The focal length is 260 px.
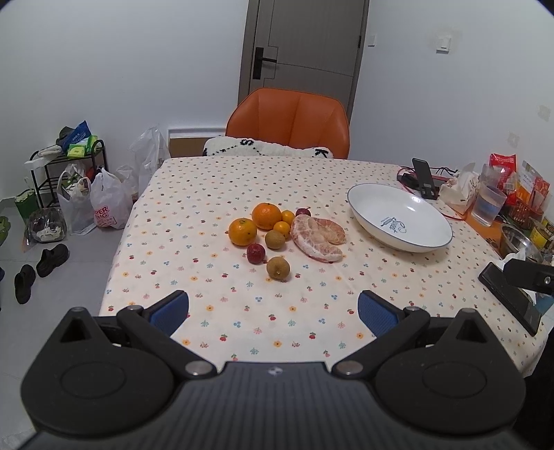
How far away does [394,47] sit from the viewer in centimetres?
121.2

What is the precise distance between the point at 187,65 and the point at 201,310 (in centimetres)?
173.8

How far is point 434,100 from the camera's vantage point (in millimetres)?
1037

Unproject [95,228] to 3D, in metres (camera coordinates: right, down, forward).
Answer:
(-1.210, -0.014, 1.436)

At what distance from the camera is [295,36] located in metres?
1.42

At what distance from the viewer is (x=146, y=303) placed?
0.25 metres

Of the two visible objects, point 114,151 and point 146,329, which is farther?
point 114,151

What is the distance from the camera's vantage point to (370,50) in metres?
1.45

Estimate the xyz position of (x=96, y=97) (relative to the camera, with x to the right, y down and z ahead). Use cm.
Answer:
(-127.1, -95.2, 132.0)

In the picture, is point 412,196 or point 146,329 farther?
point 412,196

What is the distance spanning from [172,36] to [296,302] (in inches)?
71.65

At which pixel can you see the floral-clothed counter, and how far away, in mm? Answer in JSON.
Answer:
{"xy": [208, 194], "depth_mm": 462}

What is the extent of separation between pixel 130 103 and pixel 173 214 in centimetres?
160.2

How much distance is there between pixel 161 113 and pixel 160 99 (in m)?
0.10

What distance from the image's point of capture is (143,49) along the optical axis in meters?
1.24

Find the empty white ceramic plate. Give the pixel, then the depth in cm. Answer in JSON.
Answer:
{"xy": [433, 239], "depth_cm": 39.9}

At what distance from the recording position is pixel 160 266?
0.30 m

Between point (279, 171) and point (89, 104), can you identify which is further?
point (89, 104)

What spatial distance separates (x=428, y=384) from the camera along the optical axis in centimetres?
4.6

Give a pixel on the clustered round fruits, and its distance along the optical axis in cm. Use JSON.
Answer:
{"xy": [277, 235], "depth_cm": 34.6}
